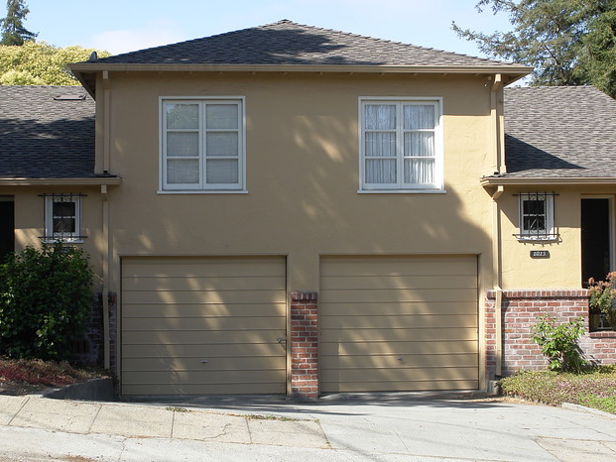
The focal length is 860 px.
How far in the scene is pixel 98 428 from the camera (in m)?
8.90

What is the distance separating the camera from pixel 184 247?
43.9 ft

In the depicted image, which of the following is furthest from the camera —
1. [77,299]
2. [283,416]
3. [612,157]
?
[612,157]

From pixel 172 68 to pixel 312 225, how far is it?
3.30 meters

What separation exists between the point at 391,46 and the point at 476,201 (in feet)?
9.90

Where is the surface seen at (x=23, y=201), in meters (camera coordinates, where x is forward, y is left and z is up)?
(13.04, 4.42, 0.45)

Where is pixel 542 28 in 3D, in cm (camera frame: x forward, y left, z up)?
(3090, -831, 722)

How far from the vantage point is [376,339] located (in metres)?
13.9

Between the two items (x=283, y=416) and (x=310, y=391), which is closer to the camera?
(x=283, y=416)

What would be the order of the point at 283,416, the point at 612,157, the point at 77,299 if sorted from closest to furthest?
the point at 283,416 < the point at 77,299 < the point at 612,157

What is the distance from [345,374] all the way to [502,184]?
3.88 meters

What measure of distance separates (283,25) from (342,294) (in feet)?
16.9

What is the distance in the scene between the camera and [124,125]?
13213mm

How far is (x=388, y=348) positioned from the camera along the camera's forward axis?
13921 mm

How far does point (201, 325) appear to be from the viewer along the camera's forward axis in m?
13.5

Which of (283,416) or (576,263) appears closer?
(283,416)

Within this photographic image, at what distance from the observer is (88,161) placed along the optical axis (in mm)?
13781

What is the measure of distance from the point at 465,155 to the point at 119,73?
5.66 metres

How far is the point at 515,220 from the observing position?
14.0 metres

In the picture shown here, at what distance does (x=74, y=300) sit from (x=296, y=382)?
3.65 metres

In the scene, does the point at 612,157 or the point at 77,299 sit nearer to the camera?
the point at 77,299

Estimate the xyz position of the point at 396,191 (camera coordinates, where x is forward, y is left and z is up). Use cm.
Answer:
(1381, -141, 63)

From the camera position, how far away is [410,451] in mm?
8966
